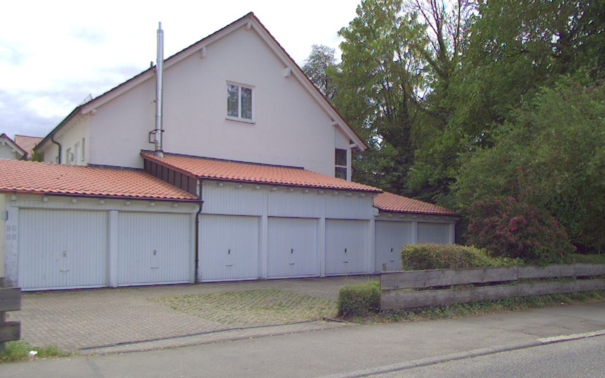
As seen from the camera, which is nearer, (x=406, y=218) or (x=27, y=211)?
(x=27, y=211)

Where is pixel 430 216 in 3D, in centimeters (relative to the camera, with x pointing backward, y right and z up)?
(-2247, 566, -117)

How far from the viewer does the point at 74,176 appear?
1512 centimetres

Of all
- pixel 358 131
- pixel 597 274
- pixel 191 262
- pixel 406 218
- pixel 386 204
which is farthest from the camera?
pixel 358 131

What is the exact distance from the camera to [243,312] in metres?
9.36

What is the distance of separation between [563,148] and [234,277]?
9986 mm

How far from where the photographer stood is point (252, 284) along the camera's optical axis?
45.9ft

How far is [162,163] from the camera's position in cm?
1792

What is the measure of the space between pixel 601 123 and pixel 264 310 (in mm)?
7928

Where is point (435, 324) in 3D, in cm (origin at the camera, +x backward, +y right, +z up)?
(-788, 208, -205)

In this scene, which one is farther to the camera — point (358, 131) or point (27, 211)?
point (358, 131)

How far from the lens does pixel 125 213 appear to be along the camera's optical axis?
49.0 ft

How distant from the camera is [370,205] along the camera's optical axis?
66.7 ft

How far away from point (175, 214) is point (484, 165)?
9.12 metres

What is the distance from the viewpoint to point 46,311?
9.56 meters

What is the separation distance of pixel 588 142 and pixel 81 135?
55.1 ft

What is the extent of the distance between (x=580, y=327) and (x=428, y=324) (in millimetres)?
2493

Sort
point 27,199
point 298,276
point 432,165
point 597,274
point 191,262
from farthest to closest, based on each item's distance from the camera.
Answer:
point 432,165 > point 298,276 > point 191,262 > point 27,199 > point 597,274

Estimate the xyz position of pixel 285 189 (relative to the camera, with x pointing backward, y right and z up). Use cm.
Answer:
(-1798, -63, -3)

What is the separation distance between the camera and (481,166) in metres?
12.6

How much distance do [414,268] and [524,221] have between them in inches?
136

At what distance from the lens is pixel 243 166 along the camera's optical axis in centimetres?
1893

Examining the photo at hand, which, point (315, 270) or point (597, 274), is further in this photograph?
point (315, 270)
